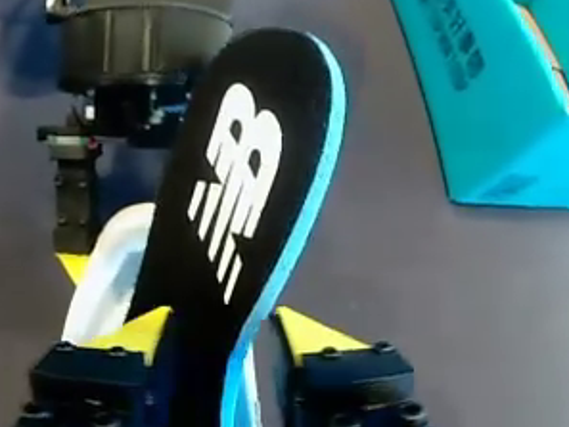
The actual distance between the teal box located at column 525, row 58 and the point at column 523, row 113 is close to 1.6 inches.
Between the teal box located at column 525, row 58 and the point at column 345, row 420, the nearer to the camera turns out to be the point at column 345, row 420.
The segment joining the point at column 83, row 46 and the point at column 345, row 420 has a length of 5.1 inches.
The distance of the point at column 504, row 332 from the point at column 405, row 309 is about 4.2 inches.
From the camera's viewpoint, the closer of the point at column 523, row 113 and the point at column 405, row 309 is the point at column 523, row 113.
